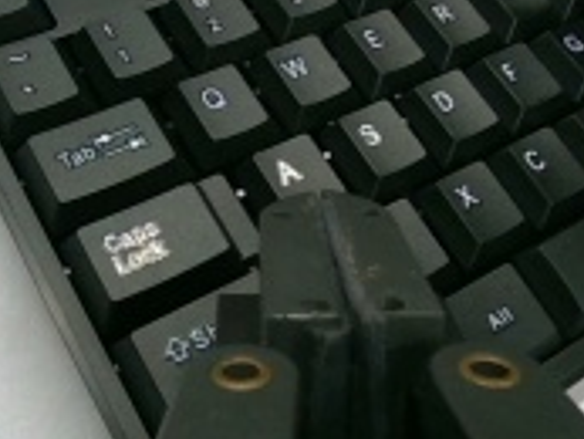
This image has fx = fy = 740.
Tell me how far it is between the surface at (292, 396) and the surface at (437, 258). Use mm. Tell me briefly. They're about 68 millimeters apart.
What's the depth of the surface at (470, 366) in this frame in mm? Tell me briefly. Looks like 71 millimeters.
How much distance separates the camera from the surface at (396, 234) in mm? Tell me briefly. Looks like 90 millimeters.
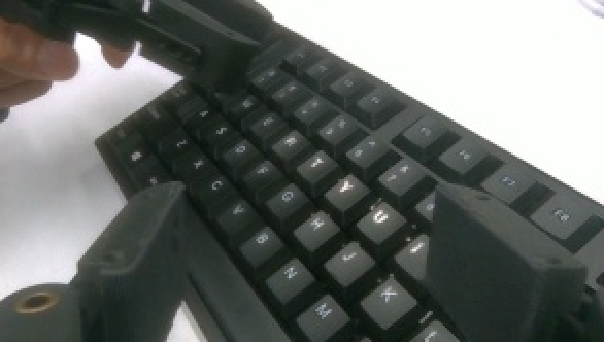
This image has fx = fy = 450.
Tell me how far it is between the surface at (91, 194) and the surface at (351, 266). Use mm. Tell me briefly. They're about 157 millimeters apart.
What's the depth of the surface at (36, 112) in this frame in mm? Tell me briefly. Looks like 303 millimeters.
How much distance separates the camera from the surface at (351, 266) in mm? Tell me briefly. Looks like 153 millimeters.
